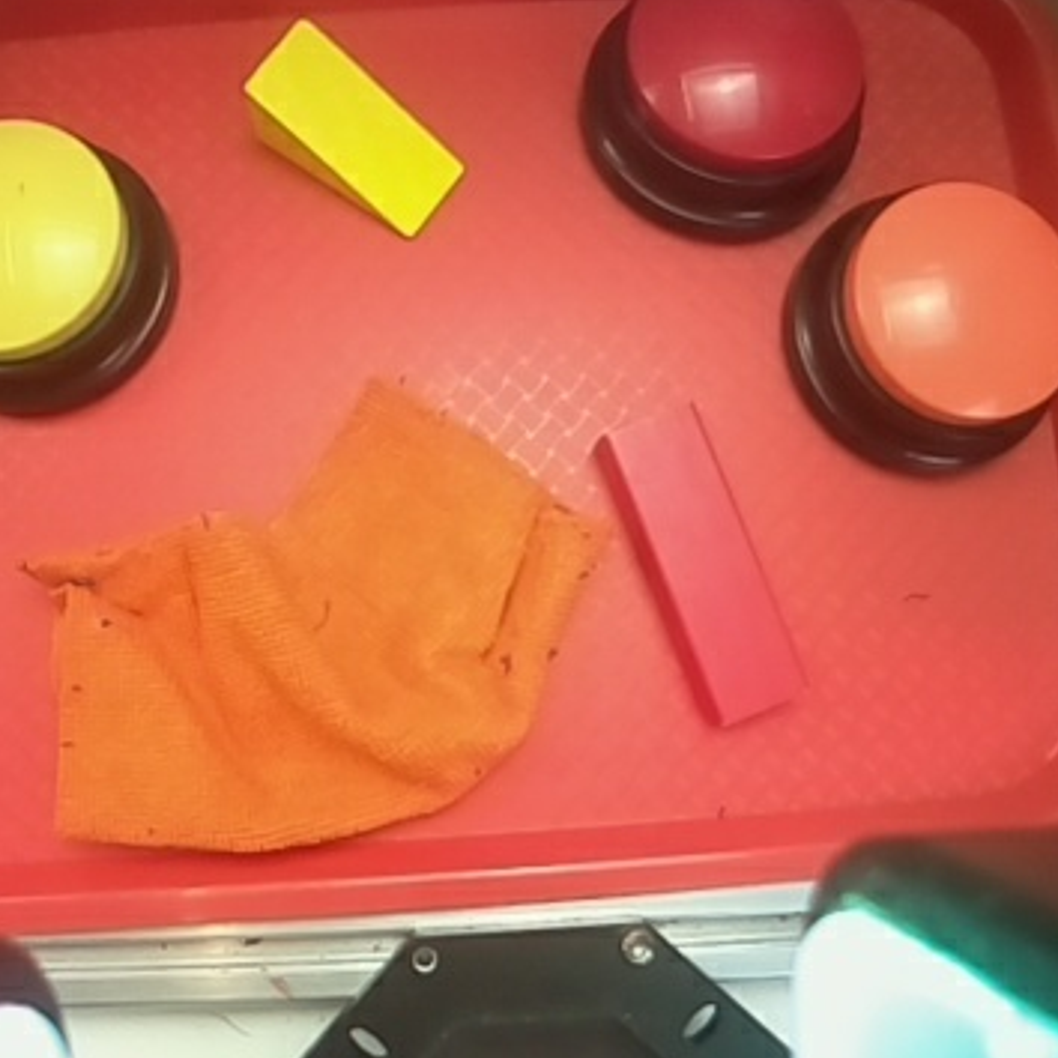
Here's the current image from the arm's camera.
(1) Suppose the image is cut in two down the middle and only the left piece is saved. Is the red bar in the saved piece?
Solution: no
(2) To get the red button at (739, 76) sliding away from the orange button at (951, 315), which side of it do I hit, left or right, camera view?
Solution: right
(3) If the photo were flipped horizontally, which side would the red button at (739, 76) be on, left or right?
Solution: left
(4) To keep a napkin apart from the red bar, which side of the photo, right or left, should it be placed on?
Solution: left
